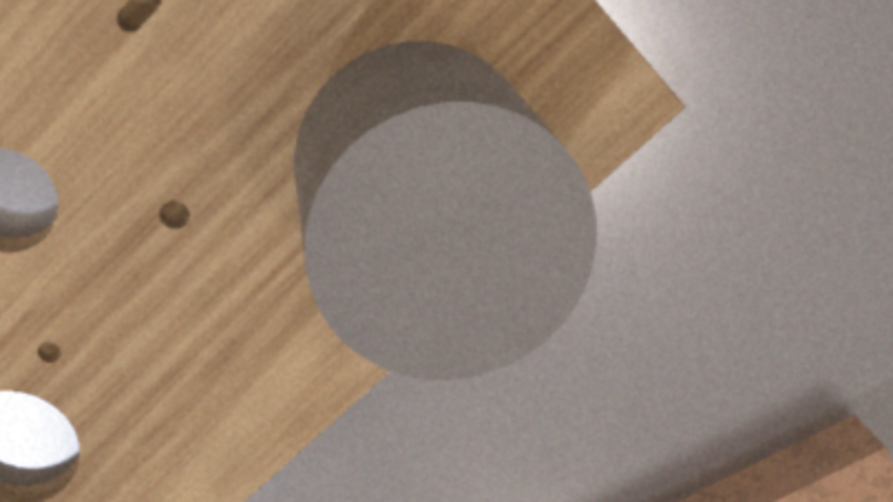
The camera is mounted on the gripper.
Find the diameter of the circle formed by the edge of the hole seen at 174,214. 0.006 m
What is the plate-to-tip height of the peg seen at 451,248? 0.050 m
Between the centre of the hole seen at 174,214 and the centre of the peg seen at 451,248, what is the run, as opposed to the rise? 0.051 m
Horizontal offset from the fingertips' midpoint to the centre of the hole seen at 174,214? 0.026 m
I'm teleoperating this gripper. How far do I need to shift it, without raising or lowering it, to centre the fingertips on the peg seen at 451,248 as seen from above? 0.034 m
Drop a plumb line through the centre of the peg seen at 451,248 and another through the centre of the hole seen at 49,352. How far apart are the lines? 0.089 m
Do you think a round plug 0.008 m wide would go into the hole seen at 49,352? no
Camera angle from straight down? 22 degrees
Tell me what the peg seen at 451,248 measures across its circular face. 0.050 m
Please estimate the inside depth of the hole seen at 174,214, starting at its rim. 0.006 m
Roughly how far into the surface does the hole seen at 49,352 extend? 0.004 m
